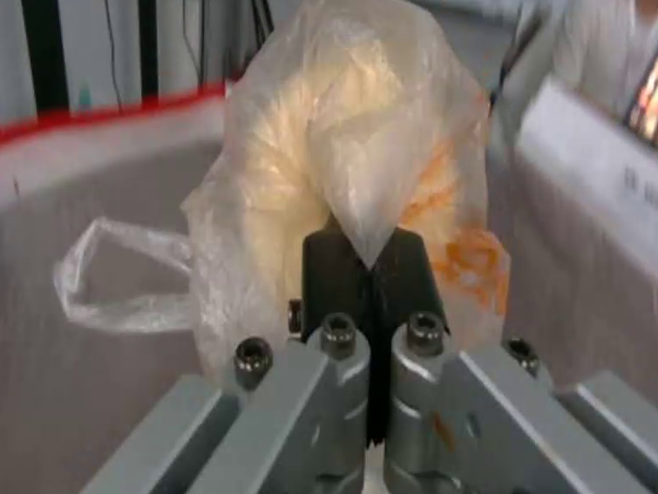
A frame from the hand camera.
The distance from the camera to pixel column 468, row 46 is 287.9 centimetres.
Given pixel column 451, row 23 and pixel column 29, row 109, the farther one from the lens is pixel column 451, row 23.
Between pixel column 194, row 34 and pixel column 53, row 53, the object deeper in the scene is pixel column 194, row 34.
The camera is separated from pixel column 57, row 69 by 70.4 centimetres.
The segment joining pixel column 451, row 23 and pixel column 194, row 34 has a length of 184.7 centimetres.
